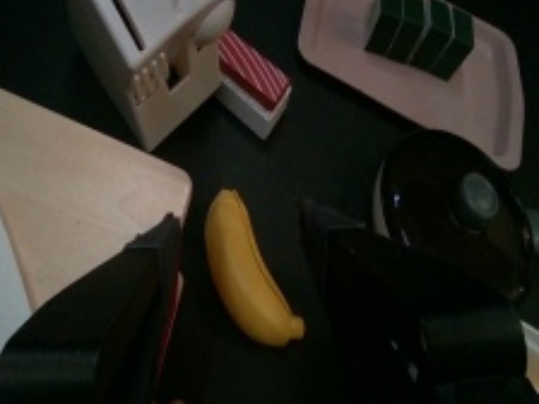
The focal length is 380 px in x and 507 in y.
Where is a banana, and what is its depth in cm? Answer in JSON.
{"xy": [251, 272], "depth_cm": 23.9}
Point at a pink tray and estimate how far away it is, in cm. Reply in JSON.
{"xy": [472, 99], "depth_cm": 37.8}
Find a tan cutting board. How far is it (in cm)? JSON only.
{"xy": [20, 220], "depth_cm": 14.4}
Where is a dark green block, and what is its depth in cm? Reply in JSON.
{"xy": [424, 27], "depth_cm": 35.1}
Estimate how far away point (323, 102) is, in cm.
34.8
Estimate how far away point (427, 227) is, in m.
0.262
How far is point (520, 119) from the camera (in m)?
0.366
